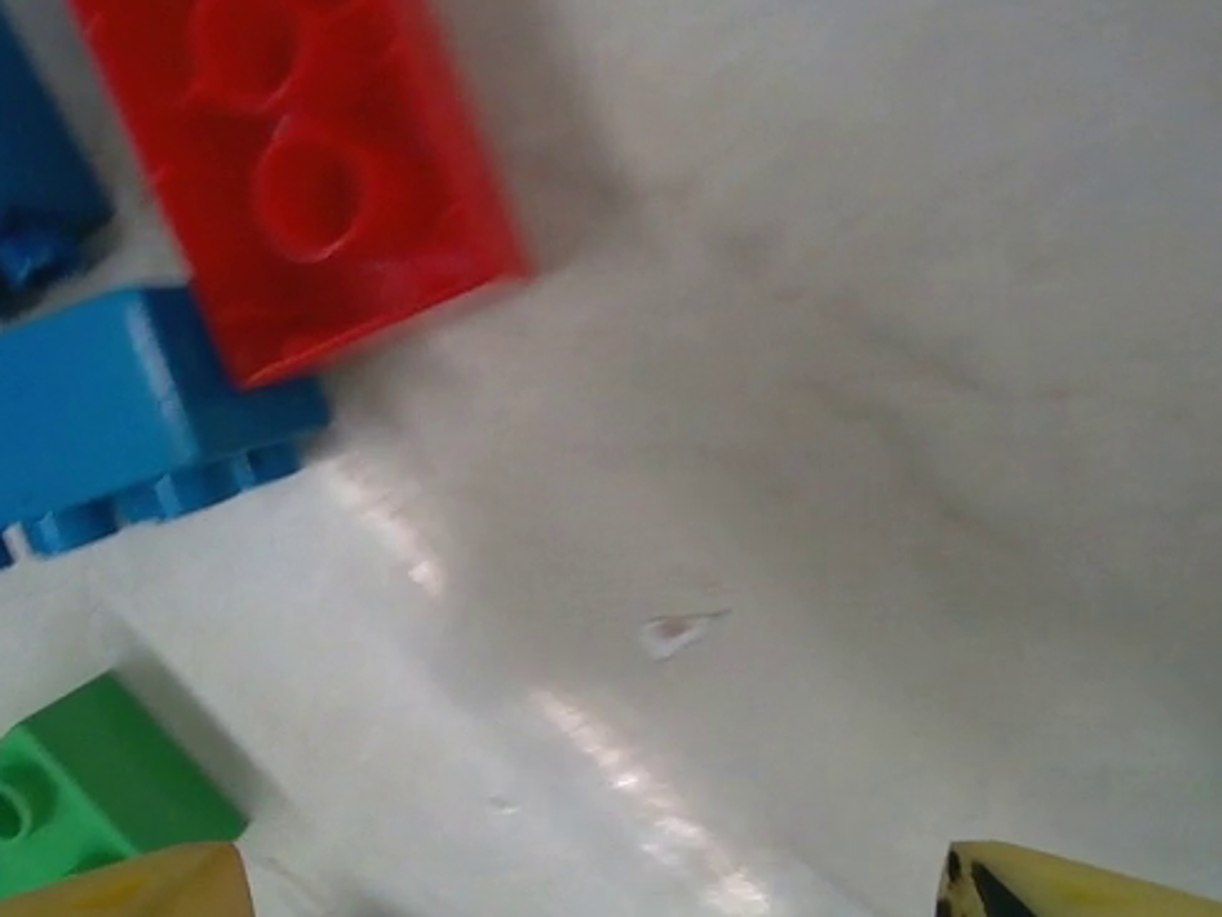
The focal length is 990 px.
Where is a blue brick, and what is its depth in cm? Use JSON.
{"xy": [96, 419], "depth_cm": 10.2}
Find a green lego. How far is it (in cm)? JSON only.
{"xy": [83, 785], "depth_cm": 13.0}
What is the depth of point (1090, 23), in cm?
10.3
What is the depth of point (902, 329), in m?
0.113
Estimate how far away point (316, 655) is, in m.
0.138
